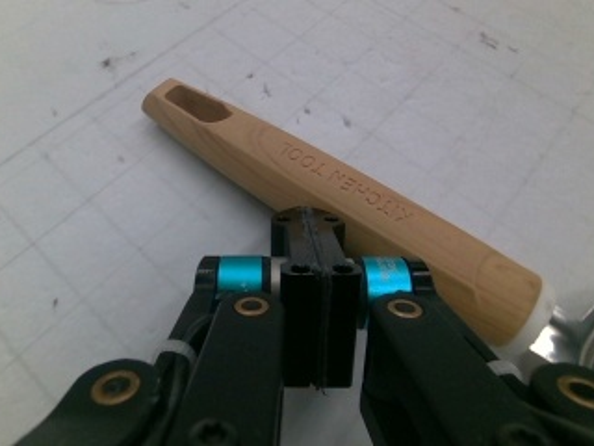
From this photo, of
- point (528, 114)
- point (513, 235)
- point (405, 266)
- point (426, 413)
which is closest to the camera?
point (426, 413)

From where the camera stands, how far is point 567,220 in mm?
129

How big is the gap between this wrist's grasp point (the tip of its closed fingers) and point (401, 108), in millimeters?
67

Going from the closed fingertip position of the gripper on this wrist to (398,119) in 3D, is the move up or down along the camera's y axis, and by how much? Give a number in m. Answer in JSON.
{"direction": "up", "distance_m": 0.043}

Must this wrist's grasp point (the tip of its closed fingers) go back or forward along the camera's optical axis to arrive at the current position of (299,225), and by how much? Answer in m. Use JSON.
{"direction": "back", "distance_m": 0.023}

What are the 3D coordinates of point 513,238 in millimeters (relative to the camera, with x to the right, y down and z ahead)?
(64, 5, 124)

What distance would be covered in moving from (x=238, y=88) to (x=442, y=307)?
0.10m

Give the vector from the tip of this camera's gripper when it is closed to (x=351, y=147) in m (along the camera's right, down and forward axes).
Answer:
(0.017, -0.032, 0.020)

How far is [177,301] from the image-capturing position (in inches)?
4.16

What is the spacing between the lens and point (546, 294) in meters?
0.10

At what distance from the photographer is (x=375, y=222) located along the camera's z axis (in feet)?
0.31

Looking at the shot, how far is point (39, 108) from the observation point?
0.13m

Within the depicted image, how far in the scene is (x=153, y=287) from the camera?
0.11 metres

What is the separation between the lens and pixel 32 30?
14.6cm

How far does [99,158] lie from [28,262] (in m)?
0.04

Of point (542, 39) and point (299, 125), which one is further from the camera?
point (542, 39)

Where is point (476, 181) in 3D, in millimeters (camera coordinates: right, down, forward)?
(57, -13, 133)

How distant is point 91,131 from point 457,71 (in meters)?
0.13

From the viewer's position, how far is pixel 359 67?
15.1cm

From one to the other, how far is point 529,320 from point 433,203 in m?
0.04

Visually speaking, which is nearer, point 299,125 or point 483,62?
point 299,125

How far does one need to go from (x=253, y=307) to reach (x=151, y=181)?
2.71 inches

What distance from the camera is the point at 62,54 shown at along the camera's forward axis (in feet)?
0.46

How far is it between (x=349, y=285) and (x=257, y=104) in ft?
0.28

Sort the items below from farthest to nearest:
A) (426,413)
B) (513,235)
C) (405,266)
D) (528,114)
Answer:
1. (528,114)
2. (513,235)
3. (405,266)
4. (426,413)

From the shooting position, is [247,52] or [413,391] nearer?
[413,391]

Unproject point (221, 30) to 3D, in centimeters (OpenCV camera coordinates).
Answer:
(-2.9, -7.5, 15.4)
